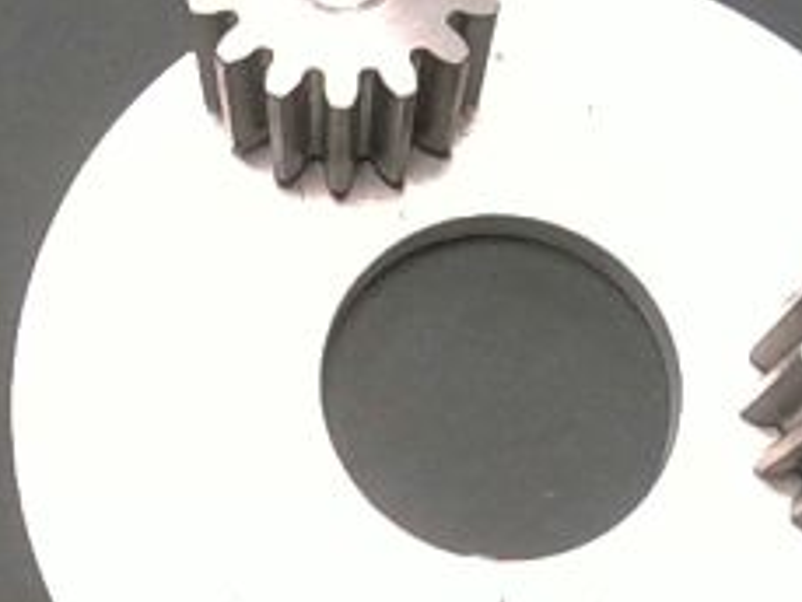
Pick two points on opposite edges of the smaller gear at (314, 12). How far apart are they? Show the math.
Actual size ≈ 4.0 cm
Edge pixels: (190, 12), (495, 12)
Size in pixels = 495 - 190 = 305 px
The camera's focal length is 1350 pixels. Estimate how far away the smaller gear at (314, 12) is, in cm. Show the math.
Distance from the camera = focal length · actual size / size in pixels = 1350 · 4.0 / 305 = 17.7 cm
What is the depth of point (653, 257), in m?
0.20
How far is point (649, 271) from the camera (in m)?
0.20
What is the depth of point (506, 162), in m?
0.20
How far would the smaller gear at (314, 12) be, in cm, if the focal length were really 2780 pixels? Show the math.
Distance from the camera = focal length · actual size / size in pixels = 2780 · 4.0 / 305 = 36.5 cm
